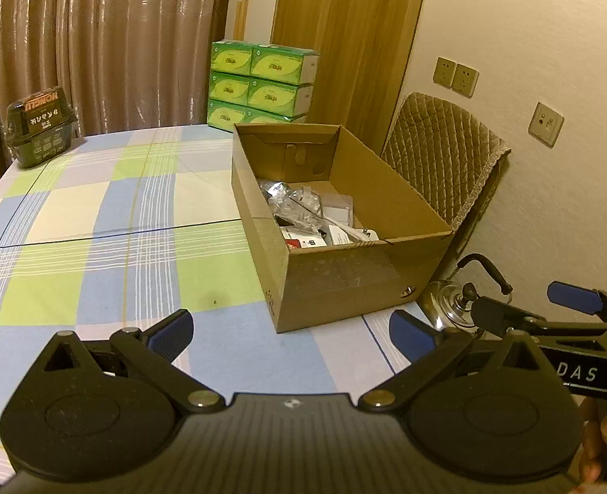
For this image, determine the depth of the point at (114, 198). Tell me briefly.
Answer:
From the lens, the point at (114, 198) is about 47.4cm away.
What's the camera's distance to the cardboard box seen at (350, 273)? Answer in a sentence.
Answer:
The distance from the camera to the cardboard box seen at (350, 273) comes out to 30.6cm.
depth of the table seen at (96, 208)
Answer in a sentence.
Answer:
The picture puts the table seen at (96, 208) at a depth of 44.5cm.
Relative to the camera, is the point at (365, 202) farther off than the point at (461, 233)?
Answer:
No
Could you estimate how much farther the point at (354, 75) is from the camera than the point at (364, 193)? Answer in a sentence.
Answer:
Along the viewing axis, the point at (354, 75) lies beyond the point at (364, 193) by 28.1cm.
